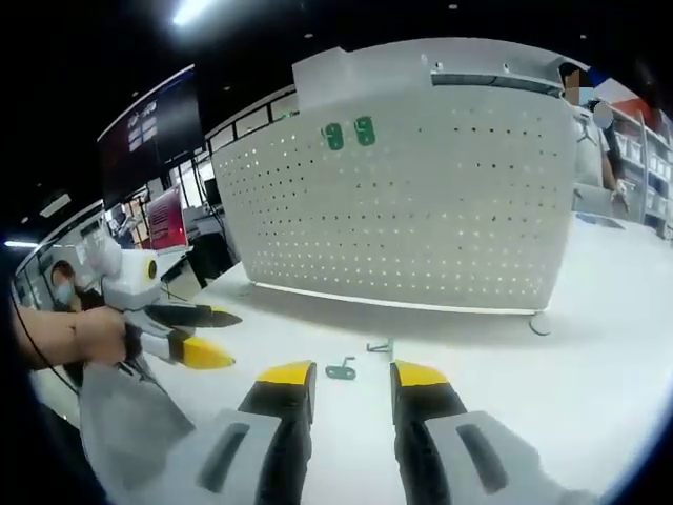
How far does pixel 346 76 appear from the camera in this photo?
210.9 centimetres

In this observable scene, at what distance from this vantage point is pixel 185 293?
2.320 metres

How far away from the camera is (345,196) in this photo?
0.354 metres

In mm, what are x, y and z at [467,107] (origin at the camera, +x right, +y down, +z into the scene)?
(156, -201, 216)

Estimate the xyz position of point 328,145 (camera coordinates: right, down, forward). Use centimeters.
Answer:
(-3.4, -17.9, 32.0)

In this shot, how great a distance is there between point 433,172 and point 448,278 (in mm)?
176

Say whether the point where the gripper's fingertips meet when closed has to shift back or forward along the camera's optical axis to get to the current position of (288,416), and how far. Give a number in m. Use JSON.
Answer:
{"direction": "back", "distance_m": 0.072}

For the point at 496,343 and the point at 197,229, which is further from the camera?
the point at 197,229

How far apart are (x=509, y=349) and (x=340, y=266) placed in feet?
1.122

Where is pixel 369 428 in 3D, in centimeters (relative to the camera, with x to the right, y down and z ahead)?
(2.4, 20.8, 21.3)

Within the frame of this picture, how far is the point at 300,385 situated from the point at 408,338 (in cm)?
30.1

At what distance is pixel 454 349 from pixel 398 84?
287.1 cm

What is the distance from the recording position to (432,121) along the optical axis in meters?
0.246

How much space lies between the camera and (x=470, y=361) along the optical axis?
26.9 cm

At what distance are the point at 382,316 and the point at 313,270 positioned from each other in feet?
0.557

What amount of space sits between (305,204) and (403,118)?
0.743 feet

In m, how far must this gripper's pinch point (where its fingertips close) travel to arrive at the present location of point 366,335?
0.251

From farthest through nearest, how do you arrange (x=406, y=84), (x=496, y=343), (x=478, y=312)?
(x=406, y=84), (x=478, y=312), (x=496, y=343)

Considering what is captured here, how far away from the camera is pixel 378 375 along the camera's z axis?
0.946 feet

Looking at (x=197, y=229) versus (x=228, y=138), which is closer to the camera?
(x=197, y=229)

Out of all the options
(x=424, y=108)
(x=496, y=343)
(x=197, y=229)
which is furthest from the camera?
(x=197, y=229)

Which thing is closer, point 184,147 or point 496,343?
point 496,343

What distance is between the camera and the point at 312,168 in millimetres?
352

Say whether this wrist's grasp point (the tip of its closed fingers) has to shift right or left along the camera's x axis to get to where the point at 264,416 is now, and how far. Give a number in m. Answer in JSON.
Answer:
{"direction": "left", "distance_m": 0.038}

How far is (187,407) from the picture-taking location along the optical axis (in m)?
0.236

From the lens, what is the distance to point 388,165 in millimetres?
303

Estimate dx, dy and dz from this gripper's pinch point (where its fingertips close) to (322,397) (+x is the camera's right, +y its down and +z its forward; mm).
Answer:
(-50, 139, 138)
